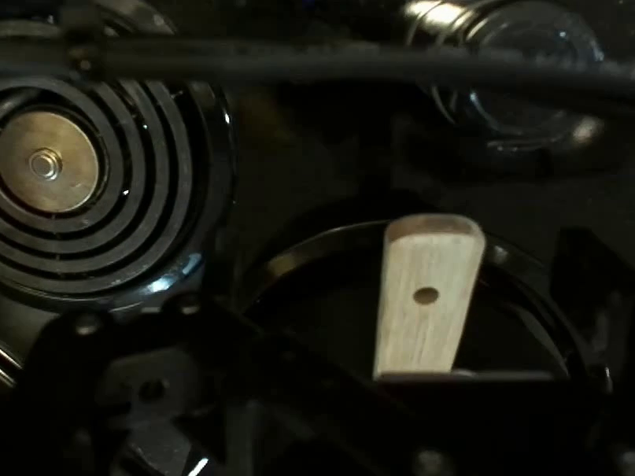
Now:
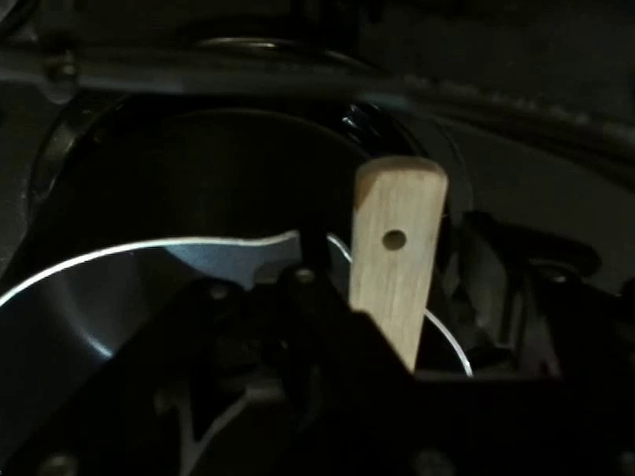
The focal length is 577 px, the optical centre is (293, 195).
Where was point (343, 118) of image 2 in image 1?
hidden
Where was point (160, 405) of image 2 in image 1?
on the gripper
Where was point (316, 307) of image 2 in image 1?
on the gripper
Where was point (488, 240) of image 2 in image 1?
on the gripper
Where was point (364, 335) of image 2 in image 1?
on the gripper
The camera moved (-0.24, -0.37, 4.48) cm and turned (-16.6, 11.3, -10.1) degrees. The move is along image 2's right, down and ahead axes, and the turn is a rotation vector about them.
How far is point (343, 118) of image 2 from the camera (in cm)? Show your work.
Same point in image 1: hidden, so can't triangulate
Depth ≈ 26.3 cm
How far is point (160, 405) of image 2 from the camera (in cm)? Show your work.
Same point in image 1: it moves with the camera, so can't triangulate
Depth ≈ 8.8 cm
